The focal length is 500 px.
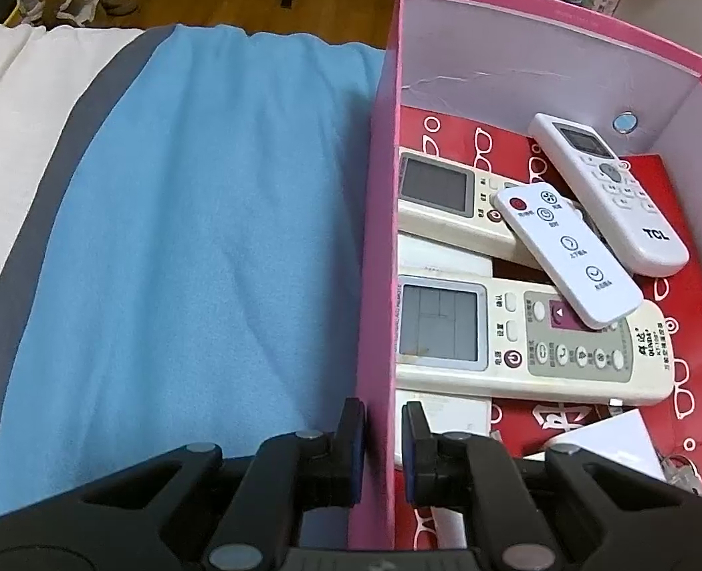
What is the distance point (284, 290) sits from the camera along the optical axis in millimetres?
240

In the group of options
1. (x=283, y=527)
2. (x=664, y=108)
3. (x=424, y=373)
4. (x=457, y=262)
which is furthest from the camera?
(x=664, y=108)

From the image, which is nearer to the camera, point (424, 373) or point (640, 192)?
point (424, 373)

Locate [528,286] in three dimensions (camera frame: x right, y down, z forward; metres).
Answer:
(0.078, 0.000, 0.210)

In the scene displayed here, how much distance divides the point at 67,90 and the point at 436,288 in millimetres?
283

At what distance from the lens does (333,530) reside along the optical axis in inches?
6.94

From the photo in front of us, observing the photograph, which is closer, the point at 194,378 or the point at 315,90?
the point at 194,378

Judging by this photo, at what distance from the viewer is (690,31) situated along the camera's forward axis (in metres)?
1.019

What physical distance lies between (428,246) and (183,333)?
122mm

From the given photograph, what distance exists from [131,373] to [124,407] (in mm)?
16

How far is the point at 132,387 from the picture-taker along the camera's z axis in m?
0.205

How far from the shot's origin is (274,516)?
0.069 meters

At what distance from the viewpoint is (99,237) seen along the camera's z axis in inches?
9.36

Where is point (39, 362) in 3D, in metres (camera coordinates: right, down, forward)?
(-0.148, 0.035, 0.202)

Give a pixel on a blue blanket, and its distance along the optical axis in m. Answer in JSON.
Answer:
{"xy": [186, 231], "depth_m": 0.248}

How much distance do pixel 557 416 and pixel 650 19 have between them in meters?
1.566

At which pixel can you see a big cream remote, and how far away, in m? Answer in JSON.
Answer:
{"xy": [533, 352], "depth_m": 0.195}

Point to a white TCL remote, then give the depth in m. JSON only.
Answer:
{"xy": [607, 191], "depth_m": 0.244}

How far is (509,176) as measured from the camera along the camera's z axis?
0.903 feet

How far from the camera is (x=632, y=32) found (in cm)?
22.9
